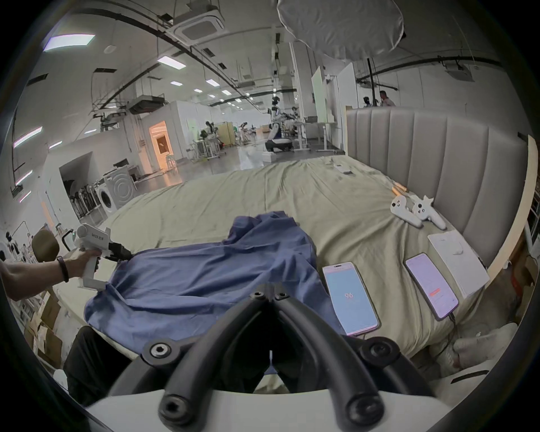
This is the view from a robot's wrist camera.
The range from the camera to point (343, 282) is 268 millimetres.
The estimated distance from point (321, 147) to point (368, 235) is 4288 millimetres.
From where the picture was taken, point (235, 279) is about 316 millimetres away.
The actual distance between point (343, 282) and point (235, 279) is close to 218 millimetres.
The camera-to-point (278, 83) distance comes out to 5505 millimetres.
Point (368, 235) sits 357 millimetres from the camera.
